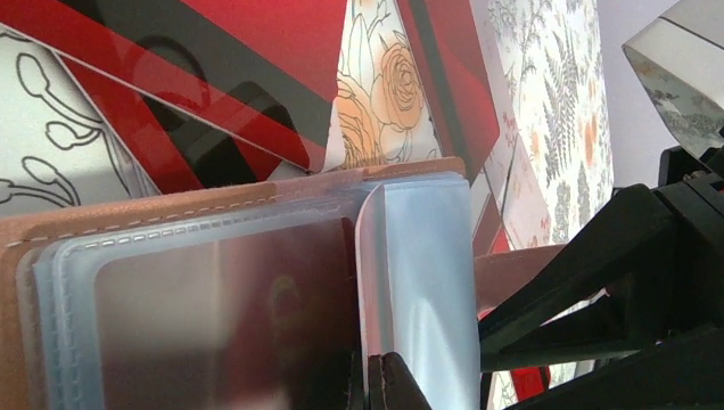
Guess how far the spot at pixel x=659, y=221 is from the lens. A rough figure will do. Use a full sentence. -> Relative to the camera, the spot at pixel x=659, y=221 sits at a depth of 144 mm.
please estimate depth for the lifted sleeve leaf seen at x=420, y=271
A rough figure will do. Use a full sentence. -> The distance from the camera to the lifted sleeve leaf seen at x=420, y=271 is 127 mm.
So how far is the lifted sleeve leaf seen at x=420, y=271 from the spot at pixel x=30, y=117? A rough figure will do. Use a full sentence. -> The distance from the lifted sleeve leaf seen at x=420, y=271 to the spot at pixel x=30, y=117 is 91 mm.
Please determine how far apart the spot at pixel x=659, y=221 and the spot at pixel x=334, y=32 are. A rough figure will do. Use a full sentence. -> The straight-line distance between the spot at pixel x=659, y=221 and the spot at pixel x=334, y=32 is 108 mm.
Figure out whether the spot at pixel x=334, y=32 or the spot at pixel x=30, y=117 is nearer the camera. Use a full sentence. -> Of the spot at pixel x=30, y=117 and the spot at pixel x=334, y=32, nearest the camera position is the spot at pixel x=30, y=117.
Along the viewing direction, how far away is the spot at pixel x=427, y=73? A rough figure will do. Use a full sentence. -> The distance between the camera and the spot at pixel x=427, y=73 comes out to 165 mm.
I'd like the distance from the camera to the spot at pixel x=430, y=6. A rough figure will do. Use a full sentence. -> The spot at pixel x=430, y=6 has a depth from the camera of 167 mm.
Is the spot at pixel x=692, y=117 located more distant from the camera compared to the spot at pixel x=188, y=231? Write 1 for yes and 0 for no. -> 1
